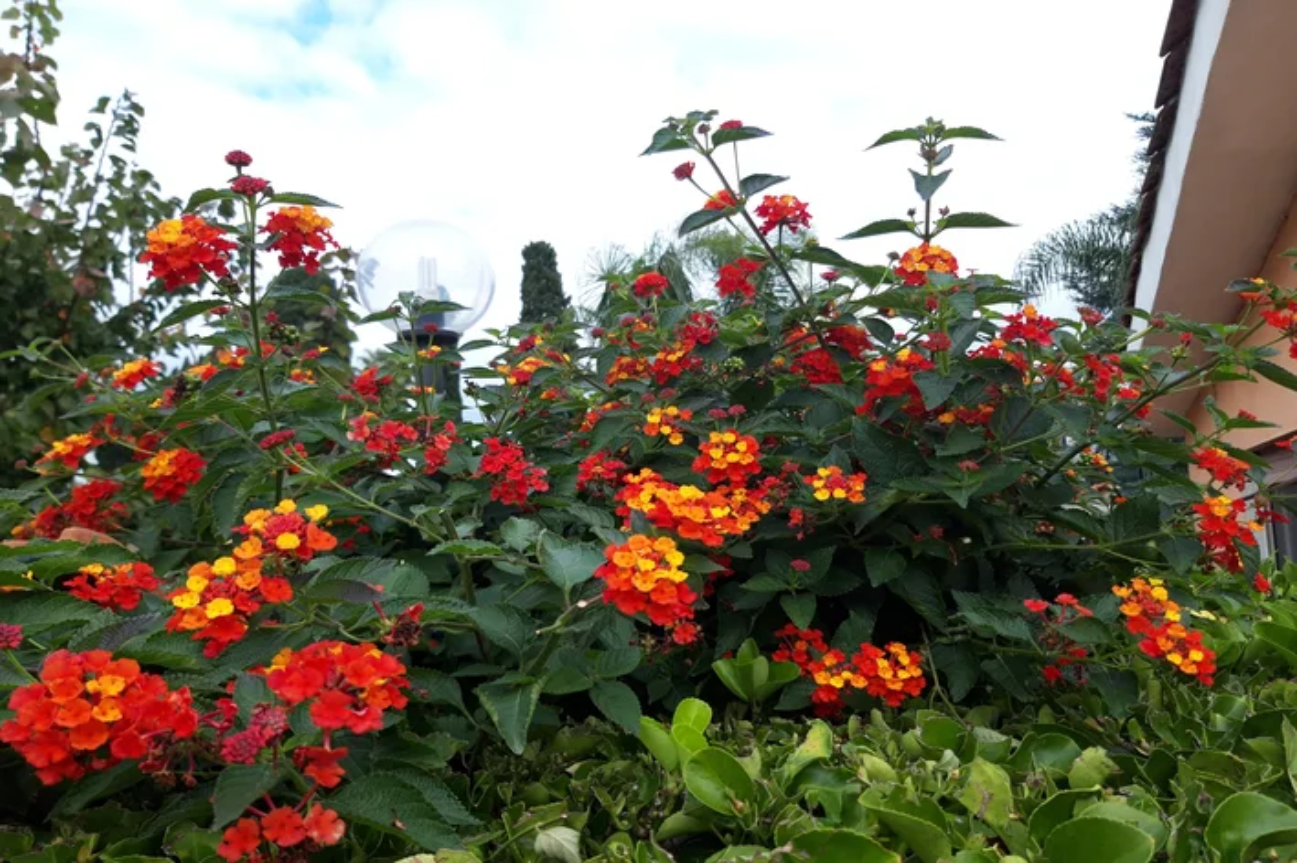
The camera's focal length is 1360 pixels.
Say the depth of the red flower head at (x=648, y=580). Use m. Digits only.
0.442

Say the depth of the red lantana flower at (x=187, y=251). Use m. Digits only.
0.589

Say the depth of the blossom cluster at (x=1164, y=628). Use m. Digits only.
0.552

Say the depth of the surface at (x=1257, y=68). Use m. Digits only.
0.836

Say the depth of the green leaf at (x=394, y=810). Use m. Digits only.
0.426

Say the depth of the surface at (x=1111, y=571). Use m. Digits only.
0.655

